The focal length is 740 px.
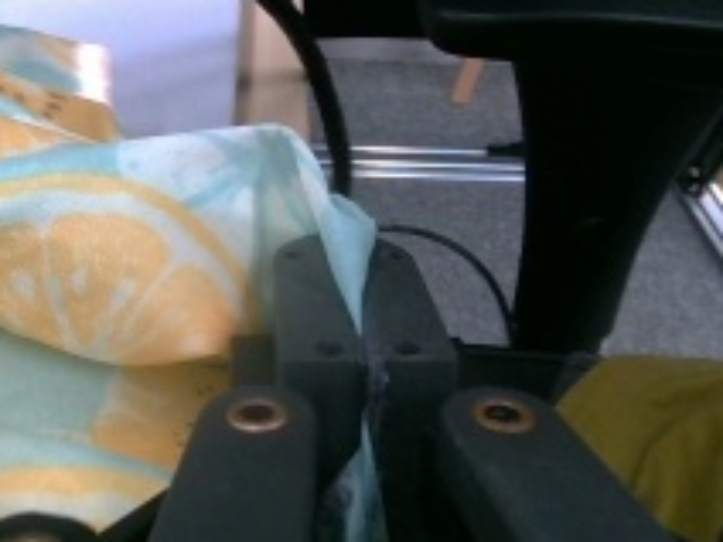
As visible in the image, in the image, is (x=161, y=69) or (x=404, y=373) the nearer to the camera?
(x=404, y=373)

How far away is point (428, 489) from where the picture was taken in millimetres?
81

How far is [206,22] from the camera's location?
322 mm

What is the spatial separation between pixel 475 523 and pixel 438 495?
1.2 cm

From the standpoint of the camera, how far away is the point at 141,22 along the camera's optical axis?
31.4 centimetres

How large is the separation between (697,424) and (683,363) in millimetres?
55

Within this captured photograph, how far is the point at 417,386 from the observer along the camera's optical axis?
0.273ft

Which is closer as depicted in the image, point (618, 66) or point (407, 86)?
point (618, 66)

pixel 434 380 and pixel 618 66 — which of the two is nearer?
pixel 434 380

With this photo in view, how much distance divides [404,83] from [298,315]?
147.4cm

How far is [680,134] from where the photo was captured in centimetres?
37.7

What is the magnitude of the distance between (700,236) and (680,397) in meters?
1.112

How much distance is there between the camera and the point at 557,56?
31.4cm

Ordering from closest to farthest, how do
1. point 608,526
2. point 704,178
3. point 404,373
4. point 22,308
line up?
point 608,526, point 404,373, point 22,308, point 704,178

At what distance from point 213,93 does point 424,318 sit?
227mm

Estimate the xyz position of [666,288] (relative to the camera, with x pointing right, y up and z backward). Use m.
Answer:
(0.484, -0.026, -1.261)

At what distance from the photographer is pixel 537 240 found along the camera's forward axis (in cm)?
43.9

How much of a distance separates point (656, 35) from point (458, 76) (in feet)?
4.190

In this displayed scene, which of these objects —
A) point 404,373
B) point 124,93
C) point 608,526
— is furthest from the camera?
point 124,93

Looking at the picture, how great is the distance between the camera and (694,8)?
0.313 metres

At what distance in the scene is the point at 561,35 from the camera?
30.7 cm

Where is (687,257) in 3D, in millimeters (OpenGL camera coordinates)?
(535, 24, -1309)

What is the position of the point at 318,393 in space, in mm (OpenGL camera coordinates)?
(-5, -14, -82)
